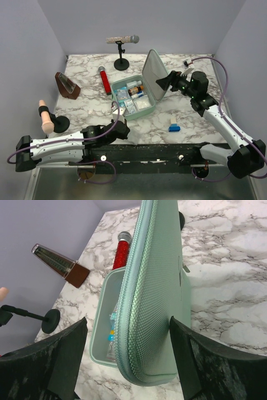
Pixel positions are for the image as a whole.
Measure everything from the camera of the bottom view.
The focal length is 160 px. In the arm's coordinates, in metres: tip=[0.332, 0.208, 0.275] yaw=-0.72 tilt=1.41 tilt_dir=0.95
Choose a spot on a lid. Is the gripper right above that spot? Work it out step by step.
Lid: at (158, 283)
Where the gripper would land: (196, 361)
Error right in the picture ~ 0.038 m, ignoring height (the point only appears left of the landing spot because of the viewpoint)
Error up in the picture ~ 0.022 m
Picture right, in the arm's axes = (cos(yaw), sin(yaw)) = (cos(-0.72), sin(-0.72)) = (0.752, -0.659)
Picture up, in the arm's axes = (-sin(yaw), cos(yaw)) = (0.659, 0.752)
Move = error right * picture right + error up * picture up = 0.038 * (0.752, -0.659) + 0.022 * (0.659, 0.752) = (0.043, -0.008) m
Goal = tip + move = (0.332, 0.208) + (0.043, -0.008) = (0.375, 0.200) m
Length of the move = sqrt(0.043**2 + (-0.008)**2) = 0.044 m
Lined up (within 0.02 m)? 0.044 >= 0.02, so no
